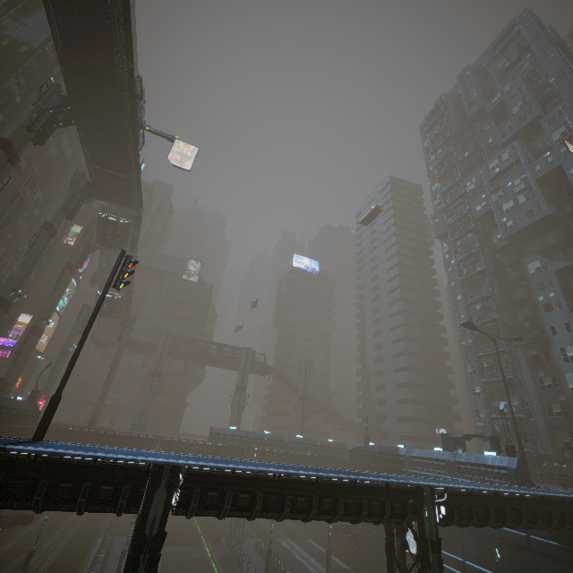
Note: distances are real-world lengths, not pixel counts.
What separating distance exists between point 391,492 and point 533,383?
33.0 metres

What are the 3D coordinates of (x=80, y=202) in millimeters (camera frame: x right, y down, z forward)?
(-24873, -10090, 34531)

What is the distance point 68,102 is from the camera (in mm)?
25359

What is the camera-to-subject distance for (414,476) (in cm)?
1938

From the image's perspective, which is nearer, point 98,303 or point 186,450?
point 98,303

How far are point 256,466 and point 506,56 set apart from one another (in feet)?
255

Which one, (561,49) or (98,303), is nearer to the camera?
(98,303)

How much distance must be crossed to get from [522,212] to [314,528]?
56.8 meters

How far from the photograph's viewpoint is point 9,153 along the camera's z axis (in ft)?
72.8

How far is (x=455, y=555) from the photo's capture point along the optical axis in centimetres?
2566

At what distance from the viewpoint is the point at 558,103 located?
42.2 m

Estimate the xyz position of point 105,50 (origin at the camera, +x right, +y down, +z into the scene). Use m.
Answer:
(-14.00, -18.22, 22.12)

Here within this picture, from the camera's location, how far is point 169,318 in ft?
237

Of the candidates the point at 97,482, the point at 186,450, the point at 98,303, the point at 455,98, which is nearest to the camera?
the point at 97,482

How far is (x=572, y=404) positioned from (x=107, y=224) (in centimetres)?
5954

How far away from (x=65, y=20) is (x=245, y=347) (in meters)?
52.6

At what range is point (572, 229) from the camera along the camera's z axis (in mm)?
36125

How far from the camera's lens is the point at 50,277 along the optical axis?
4828 cm

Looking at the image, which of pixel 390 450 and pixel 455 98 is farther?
pixel 455 98

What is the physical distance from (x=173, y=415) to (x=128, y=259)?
189 feet

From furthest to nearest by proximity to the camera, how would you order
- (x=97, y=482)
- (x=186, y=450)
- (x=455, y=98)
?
1. (x=455, y=98)
2. (x=186, y=450)
3. (x=97, y=482)

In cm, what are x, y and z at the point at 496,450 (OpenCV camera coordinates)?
(2028, 1587, 2767)

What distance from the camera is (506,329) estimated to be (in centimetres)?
3959
